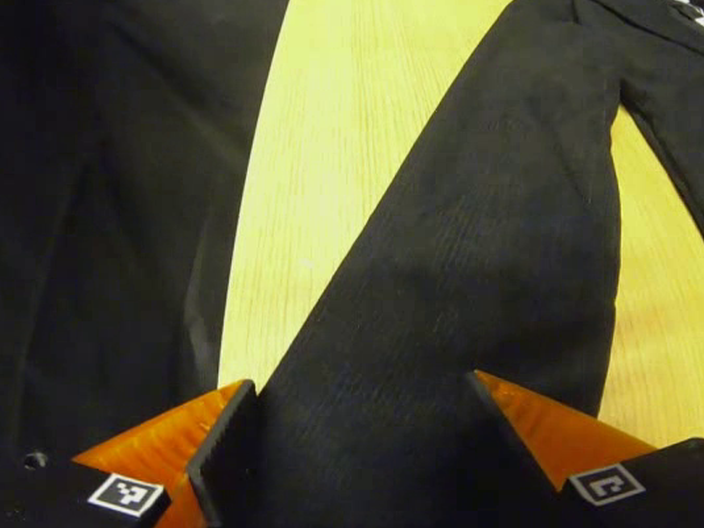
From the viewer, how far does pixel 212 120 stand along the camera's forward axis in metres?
0.77

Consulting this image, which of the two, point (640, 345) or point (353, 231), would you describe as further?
point (353, 231)

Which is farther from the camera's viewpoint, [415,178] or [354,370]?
[415,178]

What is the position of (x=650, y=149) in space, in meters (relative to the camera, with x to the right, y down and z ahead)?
(0.176, -0.069, 0.191)

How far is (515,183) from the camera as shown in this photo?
0.603ft

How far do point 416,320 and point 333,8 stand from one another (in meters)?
0.34

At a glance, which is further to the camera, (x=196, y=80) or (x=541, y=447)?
(x=196, y=80)

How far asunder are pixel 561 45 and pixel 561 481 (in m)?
0.30

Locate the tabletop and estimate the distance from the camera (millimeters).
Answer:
(326, 165), 217 millimeters

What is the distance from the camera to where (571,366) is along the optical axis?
14.3 cm

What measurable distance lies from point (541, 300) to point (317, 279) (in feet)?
0.32

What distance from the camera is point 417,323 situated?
15.7 centimetres

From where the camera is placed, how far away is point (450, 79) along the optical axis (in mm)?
240

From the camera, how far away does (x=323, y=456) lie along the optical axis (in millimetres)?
132

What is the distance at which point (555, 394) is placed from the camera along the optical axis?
138 mm

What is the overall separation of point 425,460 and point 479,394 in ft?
0.11

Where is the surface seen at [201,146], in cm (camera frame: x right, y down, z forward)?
(-31.6, -27.0, 79.9)

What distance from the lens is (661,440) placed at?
11.9cm
